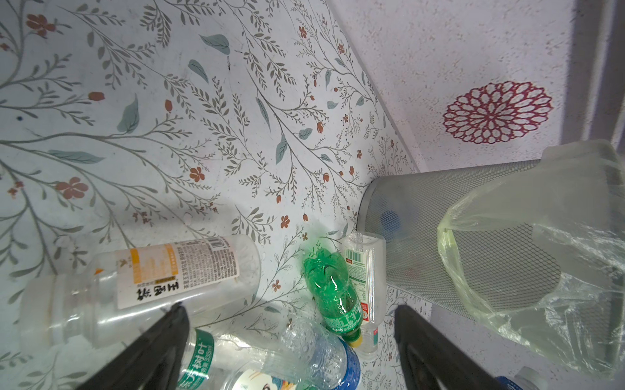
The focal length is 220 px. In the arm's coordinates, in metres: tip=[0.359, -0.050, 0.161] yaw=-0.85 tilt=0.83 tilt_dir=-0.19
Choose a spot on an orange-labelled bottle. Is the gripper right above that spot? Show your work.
Orange-labelled bottle: pixel (162, 280)
Going straight down, the gripper lands at: (204, 263)
Gap right in the image ≈ -0.029 m
Gap up in the image ≈ -0.005 m
Image right, in the arm's axes = (cos(yaw), sin(yaw)) = (cos(-0.85), sin(-0.85)) = (0.660, -0.751)
Image up, in the arm's axes = (-sin(yaw), cos(yaw)) = (0.751, 0.660)
Move = gap right × image right + gap up × image up = -0.029 × (0.660, -0.751) + (-0.005) × (0.751, 0.660) = (-0.023, 0.018) m
Target = tip + move = (0.359, -0.050) + (-0.023, 0.018) = (0.336, -0.032) m
Length of the move = √((-0.023)² + 0.018²) = 0.029 m
Lined up (within 0.02 m)? 0.029 ≥ 0.02, so no
